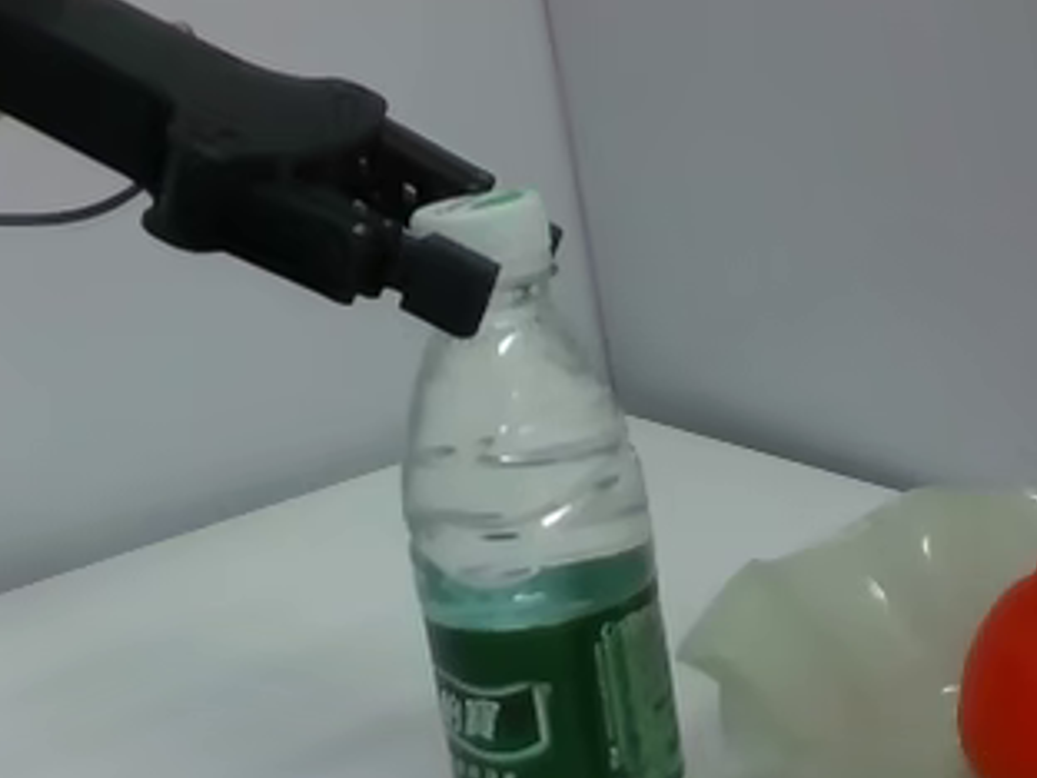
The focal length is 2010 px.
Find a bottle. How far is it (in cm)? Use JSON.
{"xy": [526, 500], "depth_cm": 47.2}
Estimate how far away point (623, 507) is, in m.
0.48
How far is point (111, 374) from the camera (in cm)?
92.6
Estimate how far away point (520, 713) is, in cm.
48.7
